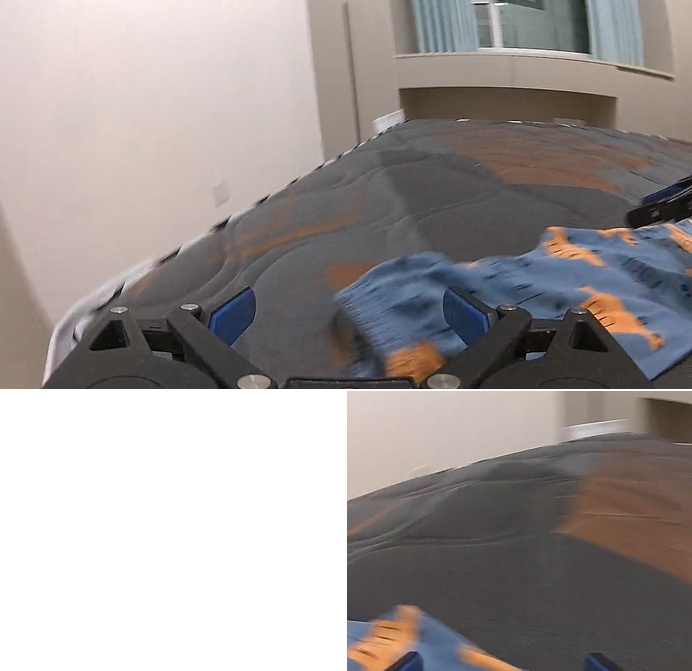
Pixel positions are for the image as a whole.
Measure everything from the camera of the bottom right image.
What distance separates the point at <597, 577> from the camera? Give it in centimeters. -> around 34 cm
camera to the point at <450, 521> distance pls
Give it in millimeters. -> around 508 mm
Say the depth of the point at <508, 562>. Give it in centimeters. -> around 38 cm
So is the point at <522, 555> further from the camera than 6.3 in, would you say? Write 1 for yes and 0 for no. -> 1
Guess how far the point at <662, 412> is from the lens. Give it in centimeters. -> around 180 cm
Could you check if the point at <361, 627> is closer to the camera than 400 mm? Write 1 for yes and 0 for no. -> 1
